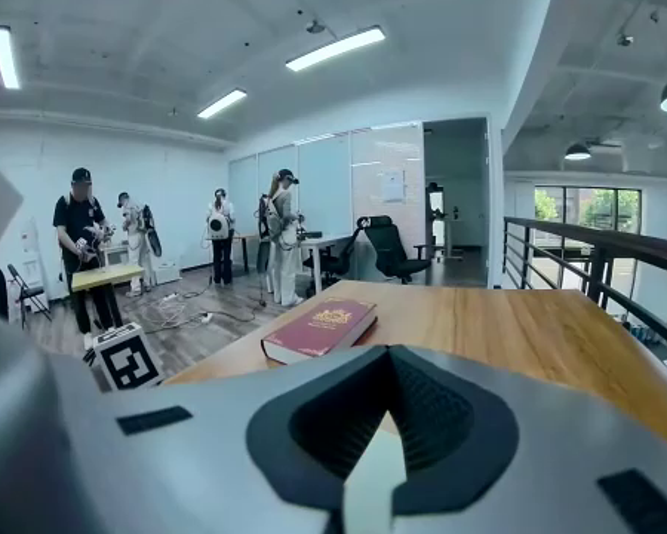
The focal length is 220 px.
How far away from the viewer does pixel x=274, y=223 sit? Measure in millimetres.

2346 millimetres, roughly.

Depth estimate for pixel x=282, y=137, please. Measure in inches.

It's 143.4 inches away.

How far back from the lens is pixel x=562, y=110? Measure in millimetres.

Estimated at 2114 millimetres.

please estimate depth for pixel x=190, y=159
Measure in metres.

It's about 4.055 metres away.

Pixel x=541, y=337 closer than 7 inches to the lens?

no

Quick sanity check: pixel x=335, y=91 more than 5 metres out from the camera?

no

